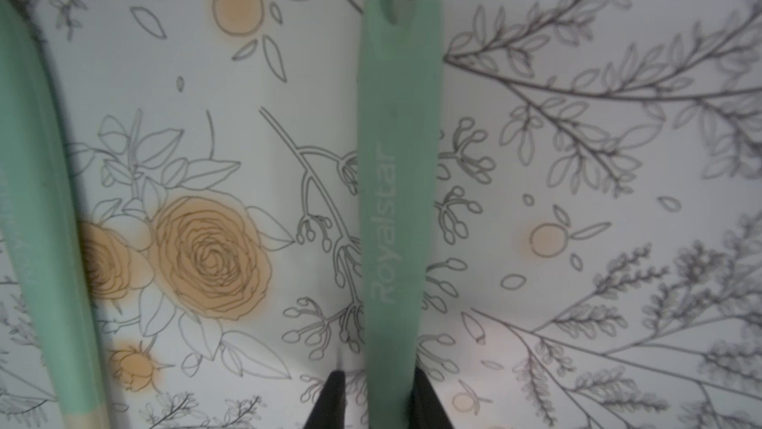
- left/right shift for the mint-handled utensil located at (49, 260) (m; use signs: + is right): -0.095
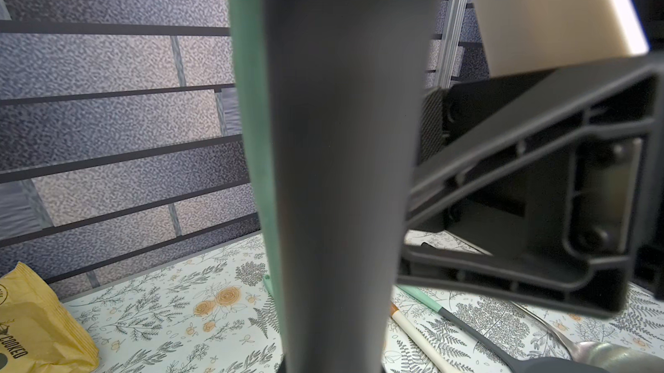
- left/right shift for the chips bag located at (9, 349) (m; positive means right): -0.367
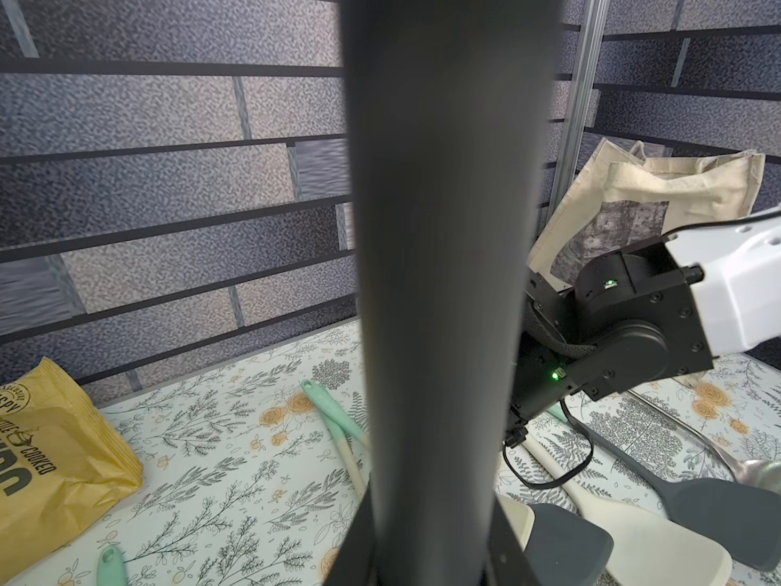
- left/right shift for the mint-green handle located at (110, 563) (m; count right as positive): -0.279
